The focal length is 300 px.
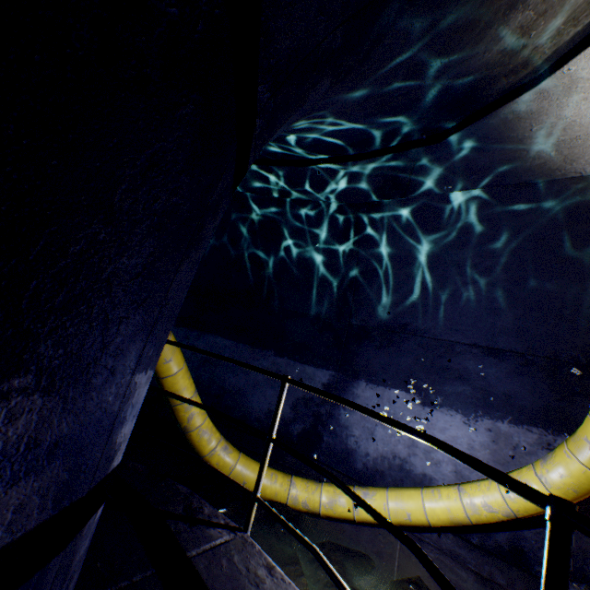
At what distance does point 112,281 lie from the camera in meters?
0.65

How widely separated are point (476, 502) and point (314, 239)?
4.29 metres

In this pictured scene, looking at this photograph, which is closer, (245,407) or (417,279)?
(417,279)

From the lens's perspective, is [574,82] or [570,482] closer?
[574,82]

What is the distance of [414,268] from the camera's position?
15.4 ft

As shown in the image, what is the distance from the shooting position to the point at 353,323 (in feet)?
18.2

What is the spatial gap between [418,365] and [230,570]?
3.80 metres

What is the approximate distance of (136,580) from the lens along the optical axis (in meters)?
1.69

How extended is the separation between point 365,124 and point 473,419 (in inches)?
160

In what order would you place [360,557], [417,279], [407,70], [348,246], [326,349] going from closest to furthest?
[407,70], [360,557], [417,279], [348,246], [326,349]

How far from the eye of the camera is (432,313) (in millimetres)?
4715

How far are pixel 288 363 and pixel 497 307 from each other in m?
3.64

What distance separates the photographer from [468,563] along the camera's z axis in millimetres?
3674

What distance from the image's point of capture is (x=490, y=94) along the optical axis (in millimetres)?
2363

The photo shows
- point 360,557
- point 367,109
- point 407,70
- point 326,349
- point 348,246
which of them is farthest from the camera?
point 326,349

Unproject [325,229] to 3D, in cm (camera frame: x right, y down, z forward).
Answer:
(53, -114, 508)

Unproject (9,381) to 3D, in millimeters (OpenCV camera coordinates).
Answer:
(-504, 152, 521)

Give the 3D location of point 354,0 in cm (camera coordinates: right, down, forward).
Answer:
(22, -110, 110)

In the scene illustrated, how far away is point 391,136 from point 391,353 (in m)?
3.39

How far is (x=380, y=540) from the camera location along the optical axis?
4012mm

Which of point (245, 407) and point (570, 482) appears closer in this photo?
point (570, 482)

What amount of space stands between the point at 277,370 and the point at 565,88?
533 centimetres

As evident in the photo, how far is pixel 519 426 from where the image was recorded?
12.7 ft
